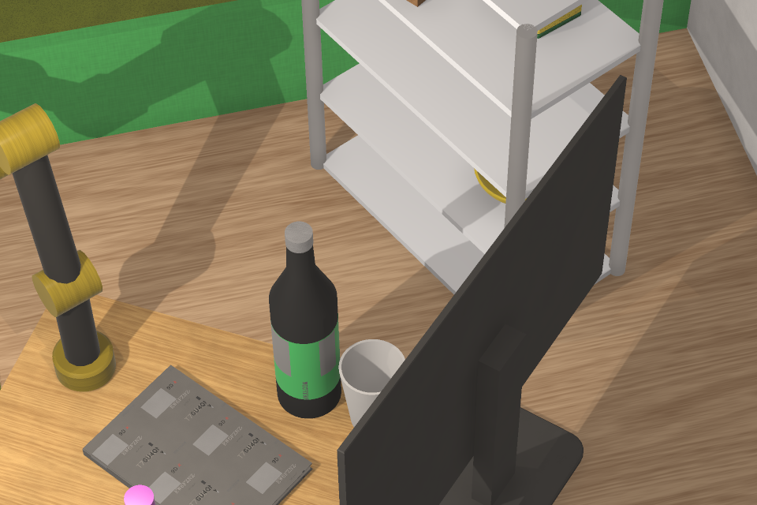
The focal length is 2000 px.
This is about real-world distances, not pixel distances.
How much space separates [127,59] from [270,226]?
276mm

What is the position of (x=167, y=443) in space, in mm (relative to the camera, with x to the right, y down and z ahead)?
(-243, 219, 2299)

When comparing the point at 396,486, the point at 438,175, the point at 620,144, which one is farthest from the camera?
the point at 620,144

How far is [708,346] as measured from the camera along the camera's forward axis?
94.14 inches

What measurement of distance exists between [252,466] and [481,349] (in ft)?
1.23

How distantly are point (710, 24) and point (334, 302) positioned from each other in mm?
730

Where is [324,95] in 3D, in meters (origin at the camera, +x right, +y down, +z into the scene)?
(-0.067, -0.193, 2.459)

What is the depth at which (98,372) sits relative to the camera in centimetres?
233.8

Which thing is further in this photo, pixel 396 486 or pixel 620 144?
pixel 620 144

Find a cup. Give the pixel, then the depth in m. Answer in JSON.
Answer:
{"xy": [367, 373], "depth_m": 2.312}

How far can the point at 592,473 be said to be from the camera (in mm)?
2283

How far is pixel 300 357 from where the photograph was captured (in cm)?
223.6

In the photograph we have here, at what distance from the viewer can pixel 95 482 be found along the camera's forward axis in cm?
228.2

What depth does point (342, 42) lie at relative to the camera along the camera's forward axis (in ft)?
7.65

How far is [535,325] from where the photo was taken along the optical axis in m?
2.18

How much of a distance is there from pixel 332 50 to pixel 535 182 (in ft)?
1.60

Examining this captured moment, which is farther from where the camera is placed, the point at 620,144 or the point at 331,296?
the point at 620,144

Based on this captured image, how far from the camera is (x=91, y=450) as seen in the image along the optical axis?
2.29 m
